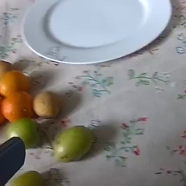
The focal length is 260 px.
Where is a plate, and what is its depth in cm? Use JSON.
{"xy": [43, 47], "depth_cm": 30.8}
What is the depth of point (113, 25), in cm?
33.3
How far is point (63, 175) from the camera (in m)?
0.212
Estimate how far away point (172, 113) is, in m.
0.238
